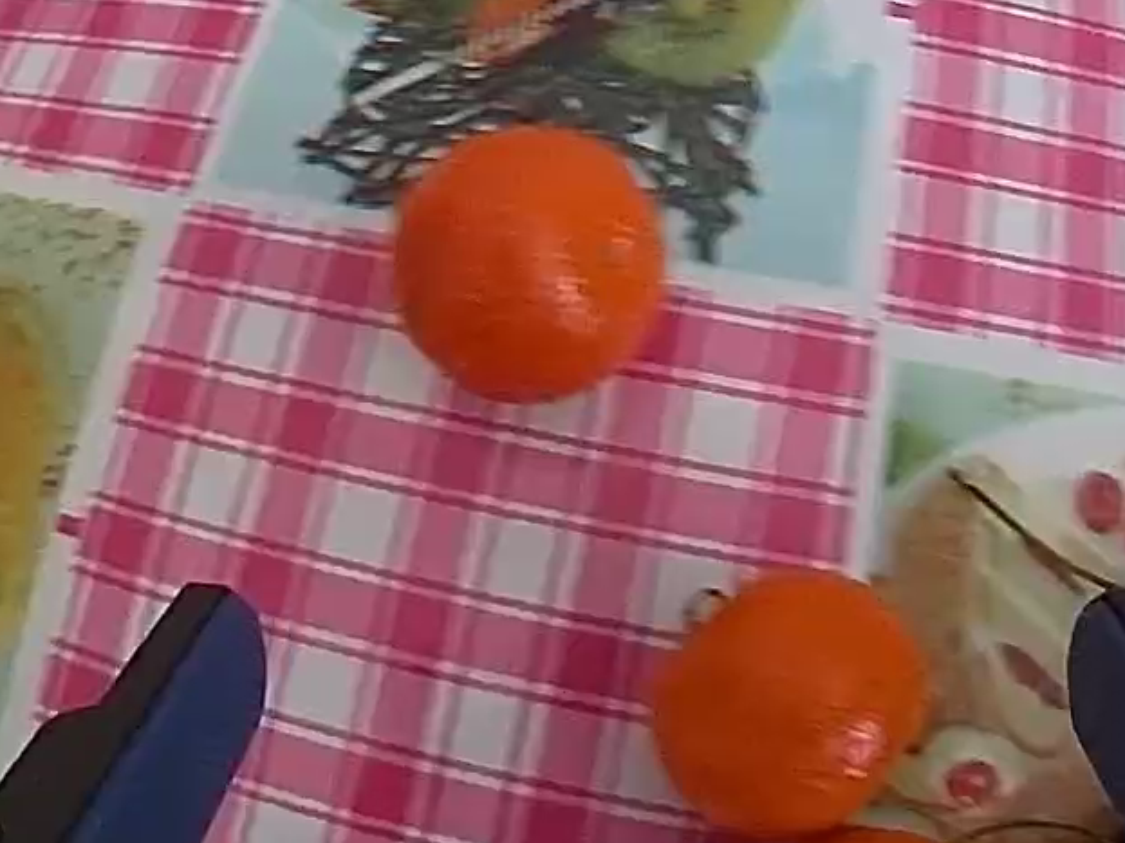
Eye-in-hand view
[INFO] the tangerine near (529, 242)_width: 38 mm
[INFO] the tangerine near (529, 242) distance from lens: 149 mm
